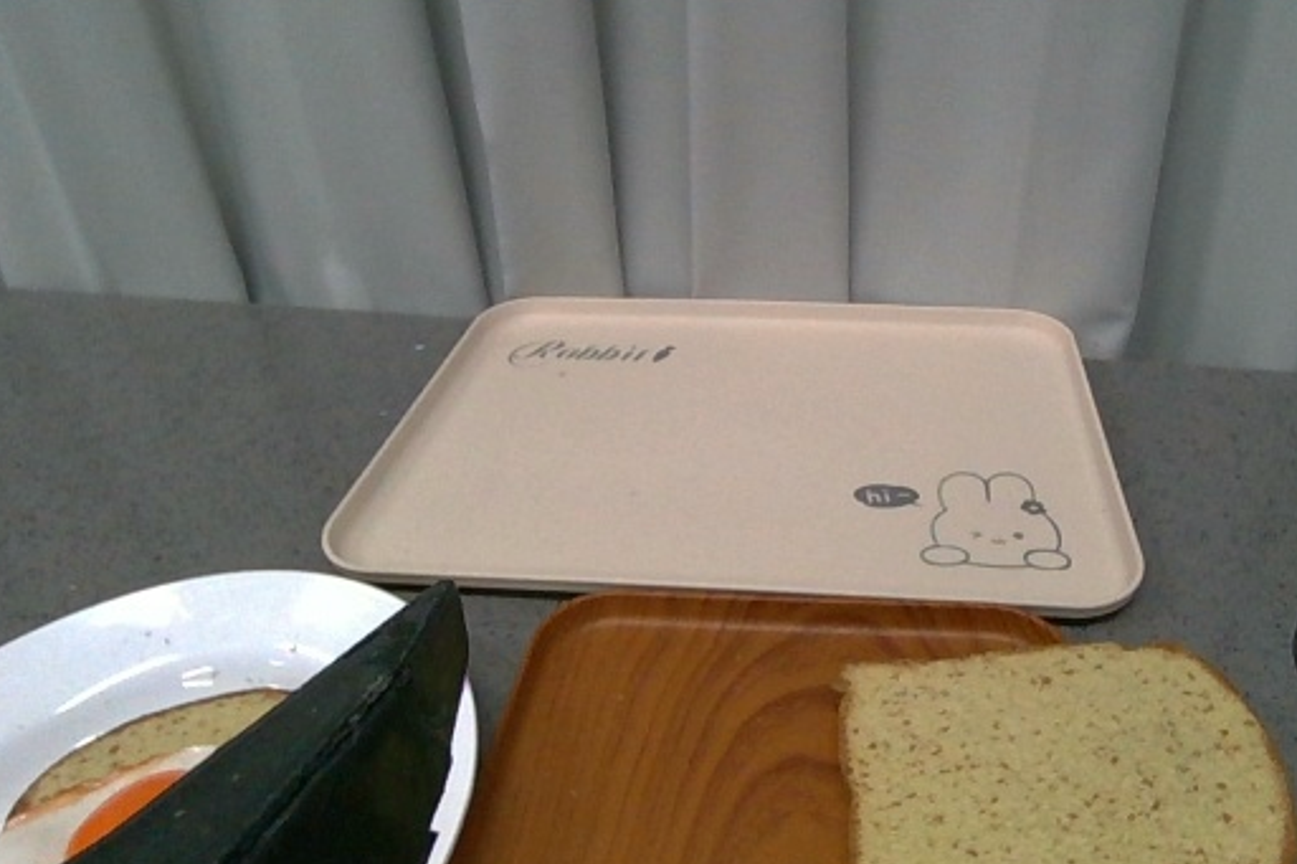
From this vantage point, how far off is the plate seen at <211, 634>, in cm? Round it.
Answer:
around 41 cm
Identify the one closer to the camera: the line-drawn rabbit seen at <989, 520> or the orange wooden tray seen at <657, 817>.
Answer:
the orange wooden tray
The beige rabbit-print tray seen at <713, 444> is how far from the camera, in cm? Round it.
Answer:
around 55 cm
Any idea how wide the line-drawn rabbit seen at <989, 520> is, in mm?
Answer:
around 57 mm
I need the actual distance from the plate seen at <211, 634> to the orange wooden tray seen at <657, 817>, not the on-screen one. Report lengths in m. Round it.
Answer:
around 0.20 m
